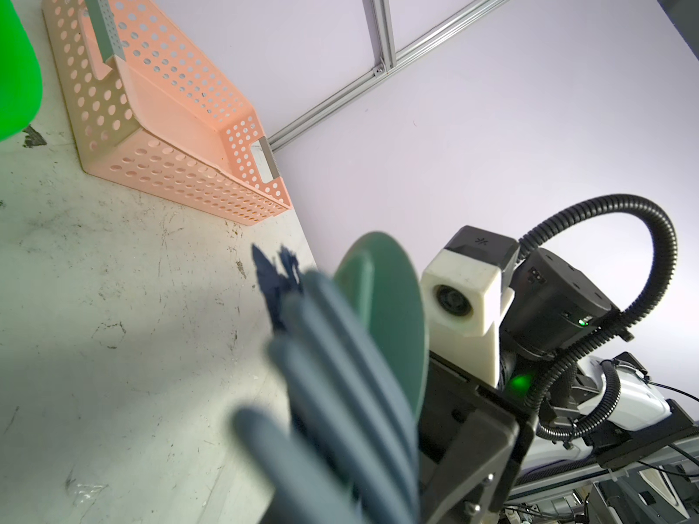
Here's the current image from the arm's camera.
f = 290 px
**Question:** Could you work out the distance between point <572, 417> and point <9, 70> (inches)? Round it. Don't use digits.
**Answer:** Seventeen inches.

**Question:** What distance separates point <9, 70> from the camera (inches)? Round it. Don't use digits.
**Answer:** Five inches.

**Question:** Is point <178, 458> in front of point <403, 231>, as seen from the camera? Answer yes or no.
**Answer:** Yes.

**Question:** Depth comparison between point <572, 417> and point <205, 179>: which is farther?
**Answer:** Point <205, 179>.

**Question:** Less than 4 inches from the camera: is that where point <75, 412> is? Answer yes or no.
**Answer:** No.

